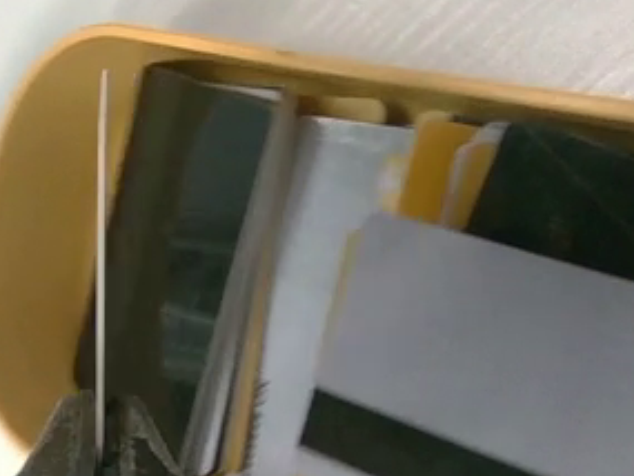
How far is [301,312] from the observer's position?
20.6 centimetres

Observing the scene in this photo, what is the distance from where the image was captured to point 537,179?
0.172 meters

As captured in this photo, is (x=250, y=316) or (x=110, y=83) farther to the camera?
(x=110, y=83)

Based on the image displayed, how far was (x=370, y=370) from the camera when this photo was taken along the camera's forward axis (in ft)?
0.599

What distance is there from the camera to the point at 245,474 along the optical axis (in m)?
0.211

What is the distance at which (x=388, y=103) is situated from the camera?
200mm

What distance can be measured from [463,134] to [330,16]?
0.054 m

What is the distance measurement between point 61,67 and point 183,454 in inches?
3.71

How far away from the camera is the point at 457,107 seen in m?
0.185

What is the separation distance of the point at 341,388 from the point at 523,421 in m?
0.033

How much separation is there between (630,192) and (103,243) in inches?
4.92

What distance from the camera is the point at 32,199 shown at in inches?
9.34

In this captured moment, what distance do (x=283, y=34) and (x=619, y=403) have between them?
0.383ft

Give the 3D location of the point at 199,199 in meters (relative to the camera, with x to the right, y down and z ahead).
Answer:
(-0.027, -0.009, 0.215)

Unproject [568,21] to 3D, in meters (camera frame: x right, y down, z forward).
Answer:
(0.045, -0.040, 0.197)

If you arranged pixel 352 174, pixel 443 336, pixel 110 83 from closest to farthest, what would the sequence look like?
pixel 443 336 → pixel 352 174 → pixel 110 83

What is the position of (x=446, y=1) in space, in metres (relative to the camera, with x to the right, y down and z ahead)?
(0.025, -0.048, 0.212)

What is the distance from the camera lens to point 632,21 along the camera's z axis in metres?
0.190

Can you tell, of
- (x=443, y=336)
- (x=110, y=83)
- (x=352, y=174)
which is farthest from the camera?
(x=110, y=83)

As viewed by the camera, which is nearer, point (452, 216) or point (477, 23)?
point (452, 216)

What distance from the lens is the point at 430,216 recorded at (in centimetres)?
19.1

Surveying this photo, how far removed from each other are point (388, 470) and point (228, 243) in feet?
0.194
